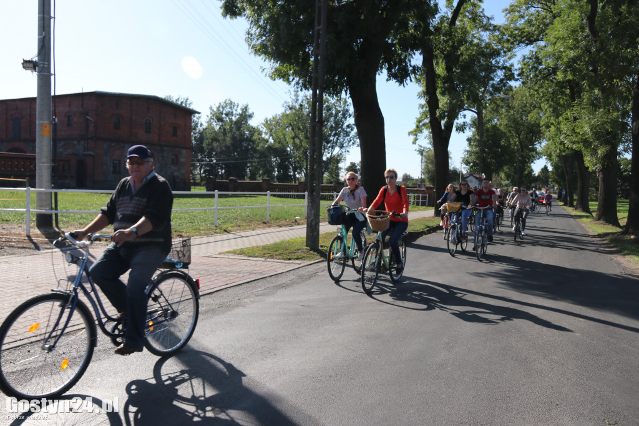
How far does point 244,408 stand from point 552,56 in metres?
23.6

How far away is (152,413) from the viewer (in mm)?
3355

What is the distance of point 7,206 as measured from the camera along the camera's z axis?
1922cm

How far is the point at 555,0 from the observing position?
27.2 metres

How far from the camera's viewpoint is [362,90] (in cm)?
1454

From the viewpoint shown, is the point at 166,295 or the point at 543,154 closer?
the point at 166,295

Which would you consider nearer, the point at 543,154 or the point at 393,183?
the point at 393,183

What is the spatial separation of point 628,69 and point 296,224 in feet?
44.3

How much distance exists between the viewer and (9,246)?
1047 centimetres

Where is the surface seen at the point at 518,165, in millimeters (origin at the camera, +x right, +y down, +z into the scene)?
(25221, -6058, 59906)

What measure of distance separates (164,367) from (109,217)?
56.9 inches

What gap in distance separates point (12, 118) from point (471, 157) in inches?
2197

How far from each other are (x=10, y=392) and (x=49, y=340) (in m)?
0.42

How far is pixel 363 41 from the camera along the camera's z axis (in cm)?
1427

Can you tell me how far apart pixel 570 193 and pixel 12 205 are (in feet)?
188

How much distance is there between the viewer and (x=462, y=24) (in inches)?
952

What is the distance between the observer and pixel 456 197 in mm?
12883

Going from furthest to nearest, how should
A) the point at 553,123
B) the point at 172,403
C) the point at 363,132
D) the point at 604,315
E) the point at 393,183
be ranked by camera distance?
1. the point at 553,123
2. the point at 363,132
3. the point at 393,183
4. the point at 604,315
5. the point at 172,403

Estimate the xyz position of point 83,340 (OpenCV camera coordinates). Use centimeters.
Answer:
(-186, 100, 373)

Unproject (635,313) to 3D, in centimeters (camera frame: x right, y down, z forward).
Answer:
(452, 144, 675)

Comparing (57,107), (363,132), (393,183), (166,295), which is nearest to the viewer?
(166,295)

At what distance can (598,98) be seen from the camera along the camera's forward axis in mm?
19156
